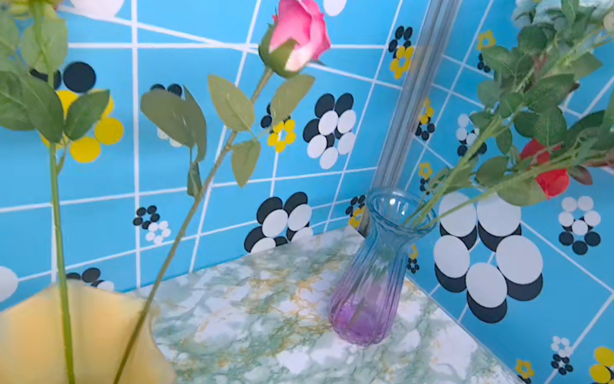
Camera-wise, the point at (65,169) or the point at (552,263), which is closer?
The point at (65,169).
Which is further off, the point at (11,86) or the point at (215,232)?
The point at (215,232).
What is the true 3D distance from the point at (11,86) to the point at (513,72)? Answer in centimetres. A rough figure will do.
53 cm.
